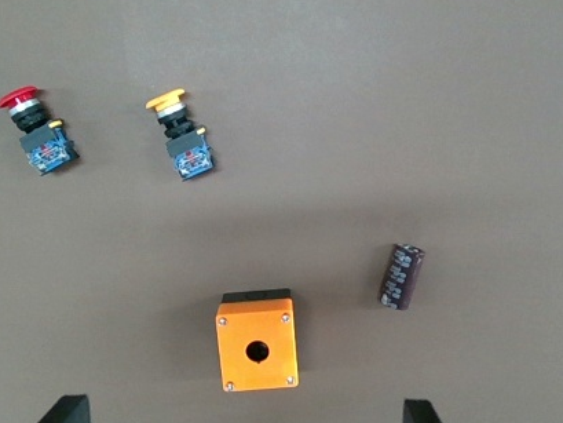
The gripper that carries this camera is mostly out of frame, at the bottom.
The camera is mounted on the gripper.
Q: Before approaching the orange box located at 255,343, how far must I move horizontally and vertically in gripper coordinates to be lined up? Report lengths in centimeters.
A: Left: 1.6 cm and down: 9.9 cm.
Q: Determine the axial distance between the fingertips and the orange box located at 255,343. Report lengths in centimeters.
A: ~33.6 cm.
